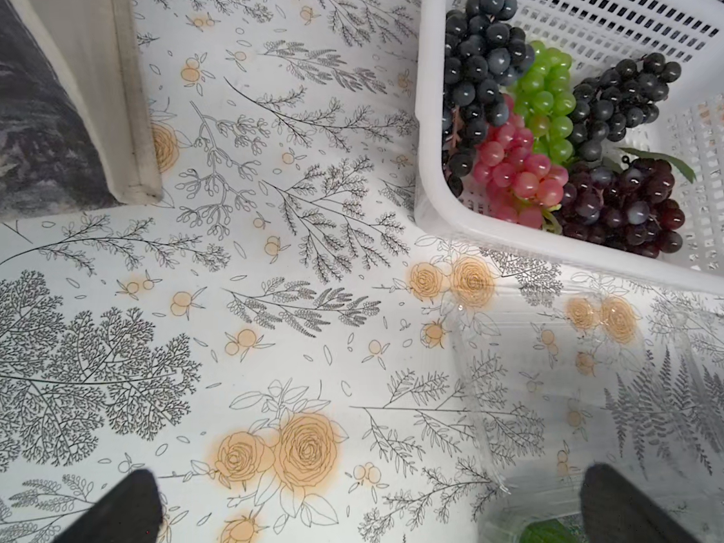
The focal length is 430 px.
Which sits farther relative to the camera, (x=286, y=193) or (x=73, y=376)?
(x=286, y=193)

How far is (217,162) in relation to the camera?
31.4 centimetres

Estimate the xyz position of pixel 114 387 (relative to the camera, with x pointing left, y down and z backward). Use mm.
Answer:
(147, 63, -265)

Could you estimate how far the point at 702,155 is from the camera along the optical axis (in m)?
0.42

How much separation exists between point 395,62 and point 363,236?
163 millimetres

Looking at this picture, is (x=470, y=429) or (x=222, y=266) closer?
(x=222, y=266)

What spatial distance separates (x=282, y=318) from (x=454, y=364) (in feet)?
0.44

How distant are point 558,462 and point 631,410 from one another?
0.09 metres

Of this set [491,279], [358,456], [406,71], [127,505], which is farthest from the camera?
[406,71]

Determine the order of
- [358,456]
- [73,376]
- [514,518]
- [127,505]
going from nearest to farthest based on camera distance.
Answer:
[127,505] < [73,376] < [358,456] < [514,518]

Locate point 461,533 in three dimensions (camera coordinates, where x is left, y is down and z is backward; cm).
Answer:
(-6.8, 16.4, -30.7)

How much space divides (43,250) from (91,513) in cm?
24.5

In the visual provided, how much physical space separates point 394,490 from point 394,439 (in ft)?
0.10

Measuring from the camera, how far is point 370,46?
37.9 centimetres

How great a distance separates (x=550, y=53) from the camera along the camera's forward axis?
388 mm

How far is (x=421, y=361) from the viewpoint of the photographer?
0.33 metres

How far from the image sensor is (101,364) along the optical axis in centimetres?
26.6

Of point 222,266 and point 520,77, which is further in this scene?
point 520,77

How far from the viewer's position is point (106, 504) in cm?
8.3

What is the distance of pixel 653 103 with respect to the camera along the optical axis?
1.383 ft

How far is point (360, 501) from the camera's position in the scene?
11.51 inches

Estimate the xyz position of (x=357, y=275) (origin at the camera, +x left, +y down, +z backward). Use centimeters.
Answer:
(0.3, 0.2, -32.7)

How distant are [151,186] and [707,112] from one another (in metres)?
0.51
